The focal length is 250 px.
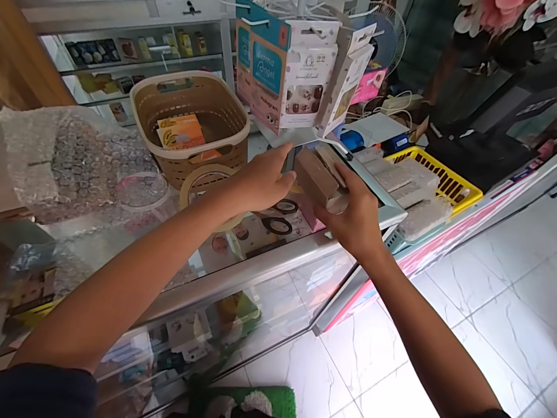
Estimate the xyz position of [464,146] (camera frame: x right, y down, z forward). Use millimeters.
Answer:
(629, -212, 832)

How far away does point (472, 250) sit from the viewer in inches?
58.69

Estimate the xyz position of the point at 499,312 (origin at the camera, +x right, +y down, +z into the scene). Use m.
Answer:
(1.198, 0.561, 1.331)

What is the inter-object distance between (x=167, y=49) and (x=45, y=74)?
1.62 m

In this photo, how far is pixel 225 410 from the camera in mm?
1024

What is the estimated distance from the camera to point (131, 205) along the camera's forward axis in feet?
1.20

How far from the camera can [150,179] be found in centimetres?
37.6

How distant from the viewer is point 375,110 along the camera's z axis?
101.9cm

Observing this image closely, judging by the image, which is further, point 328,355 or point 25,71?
point 328,355

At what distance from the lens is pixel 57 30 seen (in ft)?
4.12

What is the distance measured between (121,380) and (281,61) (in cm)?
77.2

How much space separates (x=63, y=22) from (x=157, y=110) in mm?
1391

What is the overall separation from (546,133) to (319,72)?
1030 millimetres

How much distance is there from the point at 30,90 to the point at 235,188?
111.2 cm

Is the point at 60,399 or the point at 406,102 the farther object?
the point at 406,102

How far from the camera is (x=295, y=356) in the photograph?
116.8 centimetres

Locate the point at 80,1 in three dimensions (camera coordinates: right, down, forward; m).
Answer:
(-0.992, -1.037, 1.228)

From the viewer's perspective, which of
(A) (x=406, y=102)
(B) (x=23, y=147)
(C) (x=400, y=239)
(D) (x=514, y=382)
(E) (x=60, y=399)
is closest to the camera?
(E) (x=60, y=399)

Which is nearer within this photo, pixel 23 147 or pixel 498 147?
pixel 23 147

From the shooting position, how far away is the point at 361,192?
1.077 feet

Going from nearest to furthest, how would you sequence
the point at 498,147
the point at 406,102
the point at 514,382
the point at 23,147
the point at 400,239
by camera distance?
the point at 23,147 → the point at 400,239 → the point at 498,147 → the point at 406,102 → the point at 514,382

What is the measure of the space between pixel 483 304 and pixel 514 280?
0.28 meters

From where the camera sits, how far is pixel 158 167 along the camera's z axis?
0.38m
